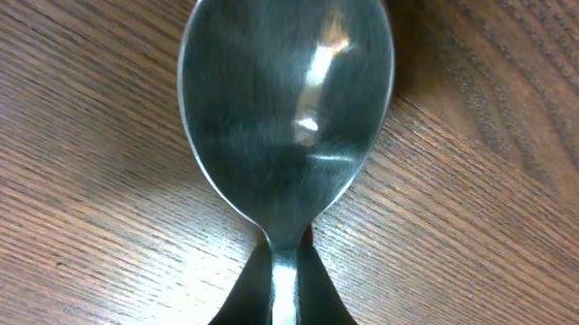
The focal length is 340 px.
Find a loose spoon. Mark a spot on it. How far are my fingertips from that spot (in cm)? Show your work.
Where the fingertips would meet: at (281, 261), depth ≈ 9.5 cm
Loose spoon: at (285, 108), depth ≈ 7.7 cm
Forward = object depth − fingertip depth = 7.7 − 9.5 = -1.8 cm
Right of the fingertips ≈ 0.1 cm
Down from the fingertips ≈ -4.2 cm
Total distance = √(forward² + right² + down²) = √((-1.8)² + 0.1² + (-4.2)²) = 4.6 cm
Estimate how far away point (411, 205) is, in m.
0.093
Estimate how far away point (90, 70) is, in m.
0.073
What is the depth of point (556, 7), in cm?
7.6
